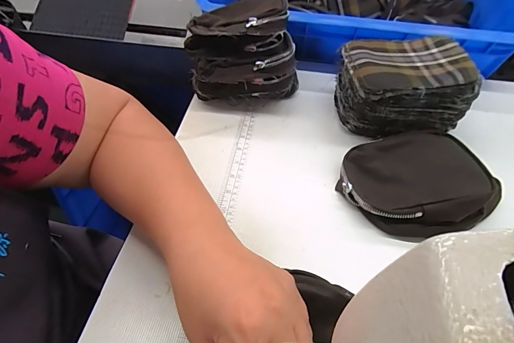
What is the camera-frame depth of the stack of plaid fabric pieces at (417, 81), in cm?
44.4
